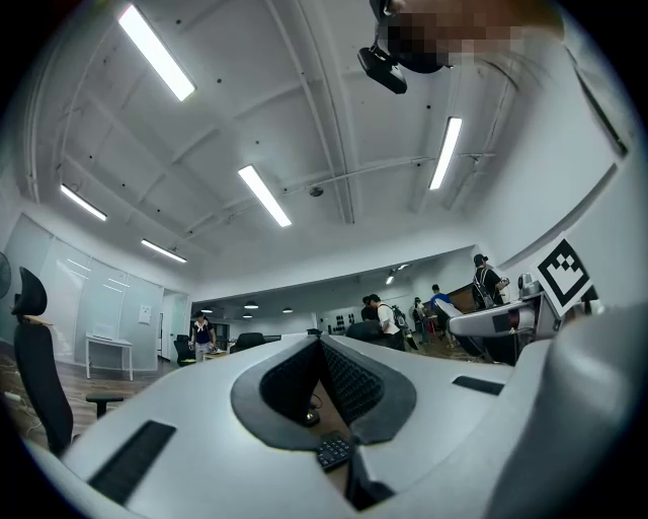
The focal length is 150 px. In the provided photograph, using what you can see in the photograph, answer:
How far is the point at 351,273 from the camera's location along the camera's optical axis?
10.746 feet

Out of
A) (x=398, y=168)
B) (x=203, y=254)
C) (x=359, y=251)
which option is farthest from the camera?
(x=203, y=254)

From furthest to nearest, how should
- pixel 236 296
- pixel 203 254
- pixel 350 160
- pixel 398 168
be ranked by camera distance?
pixel 203 254 → pixel 236 296 → pixel 398 168 → pixel 350 160

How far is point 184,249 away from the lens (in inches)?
154.35

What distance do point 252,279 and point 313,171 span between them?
3.032m

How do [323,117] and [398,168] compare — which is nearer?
[323,117]

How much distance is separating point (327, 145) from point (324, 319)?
485.1cm

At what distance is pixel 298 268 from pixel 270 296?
8.450 feet

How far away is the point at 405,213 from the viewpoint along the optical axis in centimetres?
345.1

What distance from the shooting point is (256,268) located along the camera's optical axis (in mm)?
3952

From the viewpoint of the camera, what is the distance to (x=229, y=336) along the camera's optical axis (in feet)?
16.528

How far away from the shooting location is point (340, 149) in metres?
2.000

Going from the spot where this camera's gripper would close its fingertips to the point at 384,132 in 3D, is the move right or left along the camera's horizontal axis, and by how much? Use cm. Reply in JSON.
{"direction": "right", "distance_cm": 98.2}

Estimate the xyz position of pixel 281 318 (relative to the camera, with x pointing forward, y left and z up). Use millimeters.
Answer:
(5210, 1444, -2159)

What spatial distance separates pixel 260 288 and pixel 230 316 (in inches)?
104.35

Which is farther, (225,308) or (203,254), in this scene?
(225,308)

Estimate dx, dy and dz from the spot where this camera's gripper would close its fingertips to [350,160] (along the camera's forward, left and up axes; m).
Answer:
(2.072, -0.458, 1.642)

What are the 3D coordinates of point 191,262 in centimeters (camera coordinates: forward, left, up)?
(444.7, 461.4, -10.0)

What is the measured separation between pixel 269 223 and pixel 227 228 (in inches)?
47.82

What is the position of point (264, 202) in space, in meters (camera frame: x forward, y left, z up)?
(2.037, 0.820, 0.819)

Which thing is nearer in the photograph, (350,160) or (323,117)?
(323,117)

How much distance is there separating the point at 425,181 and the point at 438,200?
89.4 centimetres

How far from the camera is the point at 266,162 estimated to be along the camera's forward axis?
7.584 ft

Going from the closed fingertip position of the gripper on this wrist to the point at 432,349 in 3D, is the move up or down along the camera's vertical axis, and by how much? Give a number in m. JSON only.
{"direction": "down", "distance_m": 2.502}

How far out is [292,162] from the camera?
2383 mm

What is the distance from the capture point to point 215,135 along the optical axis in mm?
1675

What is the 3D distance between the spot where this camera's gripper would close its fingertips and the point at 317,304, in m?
5.358
